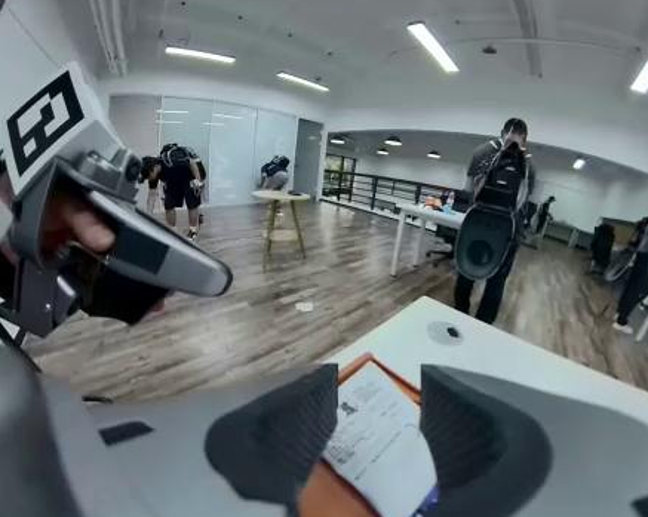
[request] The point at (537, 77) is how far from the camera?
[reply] 78.3in
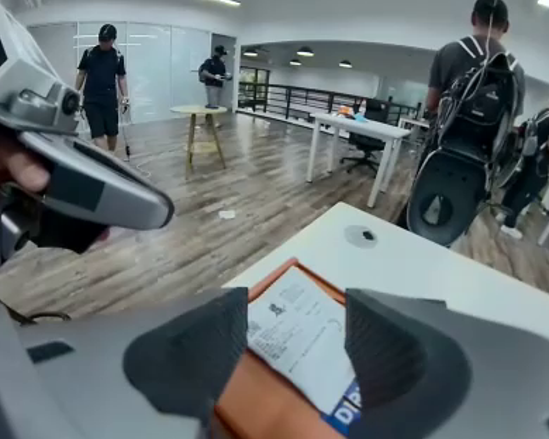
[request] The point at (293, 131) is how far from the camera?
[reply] 165.4in
